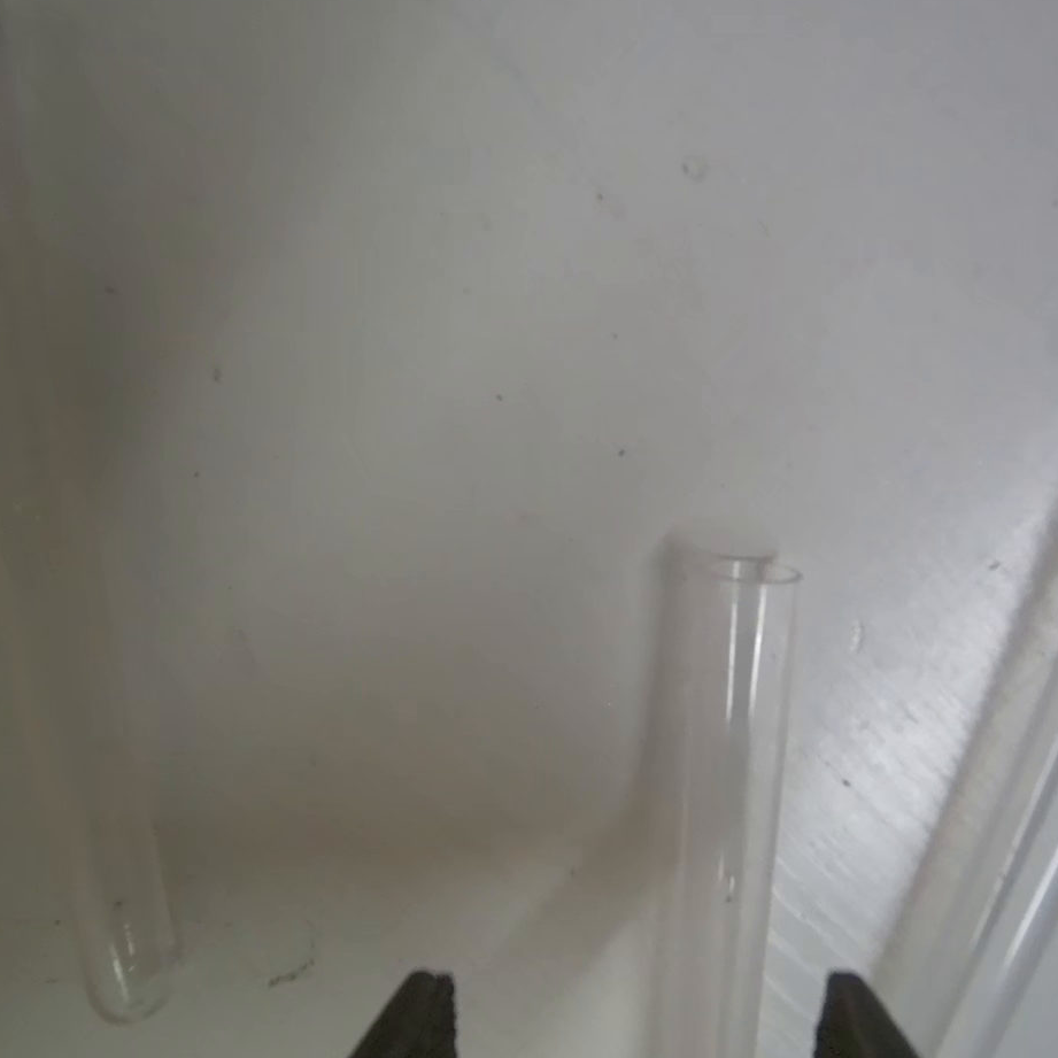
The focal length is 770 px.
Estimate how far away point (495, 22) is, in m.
0.104
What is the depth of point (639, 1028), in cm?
13.6
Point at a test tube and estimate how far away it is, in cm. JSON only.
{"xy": [725, 625], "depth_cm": 11.9}
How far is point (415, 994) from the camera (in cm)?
8.7
